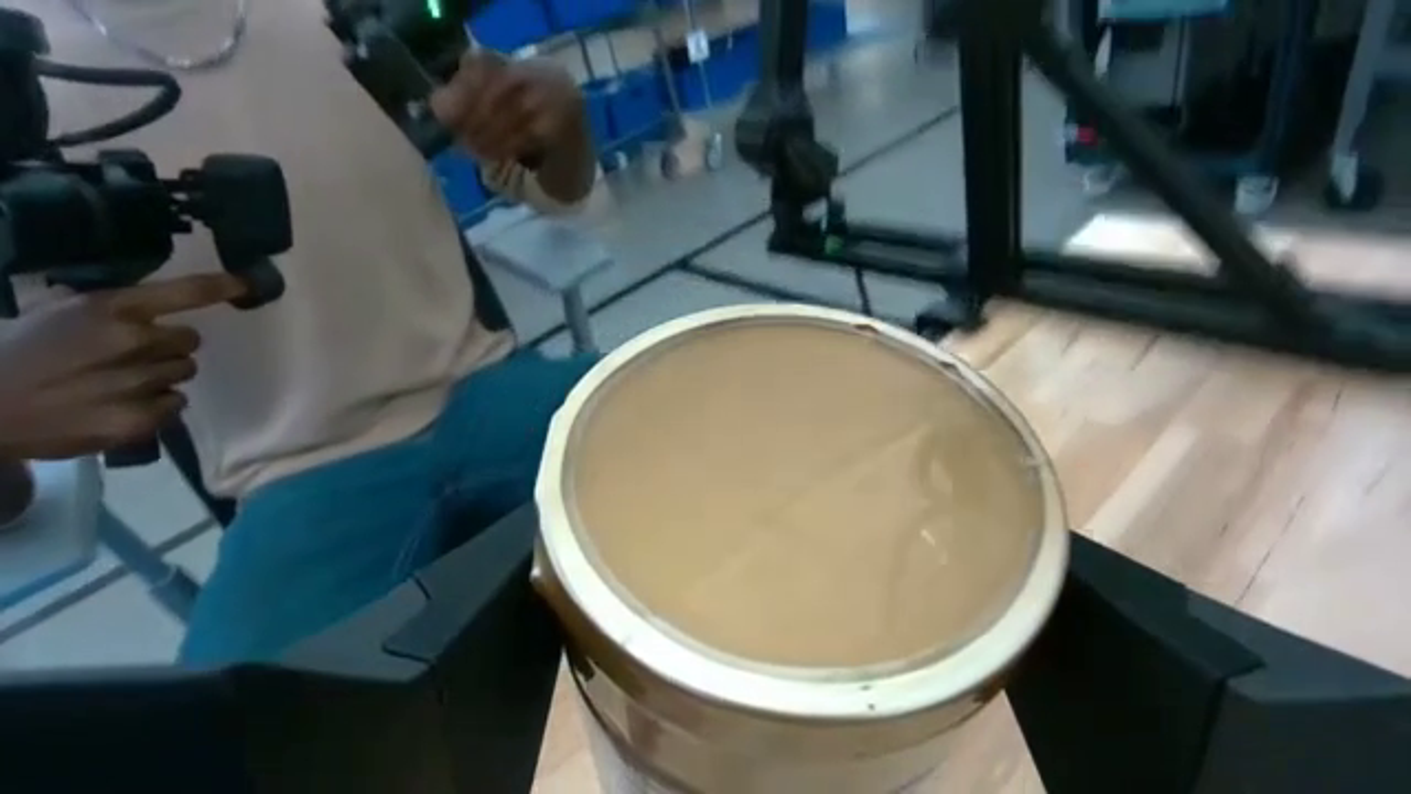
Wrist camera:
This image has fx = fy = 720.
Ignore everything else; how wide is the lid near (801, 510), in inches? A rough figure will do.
2 inches wide.
